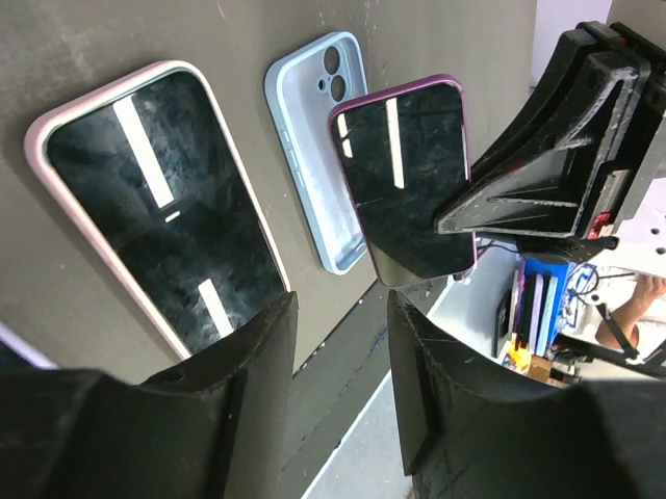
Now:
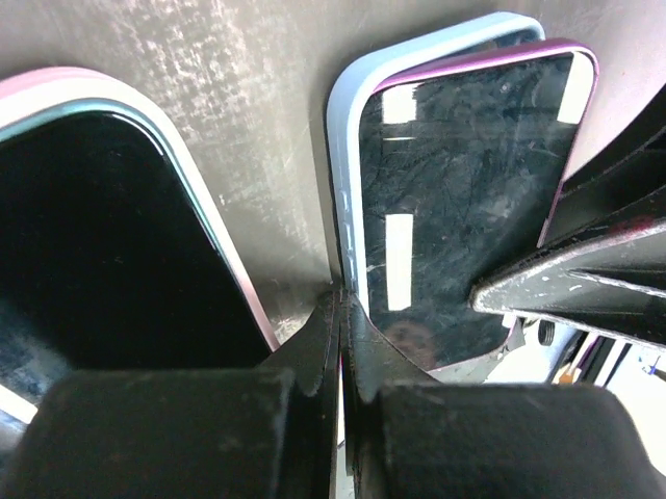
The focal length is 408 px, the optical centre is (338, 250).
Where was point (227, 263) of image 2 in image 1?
[232, 152]
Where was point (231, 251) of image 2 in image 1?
[233, 146]
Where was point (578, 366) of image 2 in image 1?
[514, 329]
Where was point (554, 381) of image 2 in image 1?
on the gripper
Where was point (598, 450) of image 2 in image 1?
on the gripper
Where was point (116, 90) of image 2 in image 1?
[188, 65]
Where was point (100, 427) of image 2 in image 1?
on the gripper
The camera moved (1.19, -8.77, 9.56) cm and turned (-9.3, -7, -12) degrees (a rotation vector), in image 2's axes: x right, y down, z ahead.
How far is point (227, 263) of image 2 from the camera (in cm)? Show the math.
Same point in image 1: (232, 152)
Lens distortion: small
With the camera's turn undone = (232, 152) rotated by (9.3, 7, 12) degrees = (309, 66)
Shift in y = 66 - 263 = -197 px
Pixels from centre = 66 - 250 = -184 px
Depth = (focal length * move down - pixels from centre * move ahead) / shift = (408 * (-8.77) - (-184) * 9.56) / (-197) = (-3578.16 - (-1759.04)) / (-197) = -1819.12 / (-197) = 9.2 cm
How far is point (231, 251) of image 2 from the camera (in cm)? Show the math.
Same point in image 1: (233, 146)
Lens distortion: small
With the camera's turn undone = (233, 146) rotated by (9.3, 7, 12) degrees = (312, 60)
Shift in y = 60 - 251 = -191 px
Pixels from centre = 60 - 250 = -190 px
Depth = (focal length * move down - pixels from centre * move ahead) / shift = (408 * (-8.77) - (-190) * 9.56) / (-191) = (-3578.16 - (-1816.4)) / (-191) = -1761.76 / (-191) = 9.2 cm
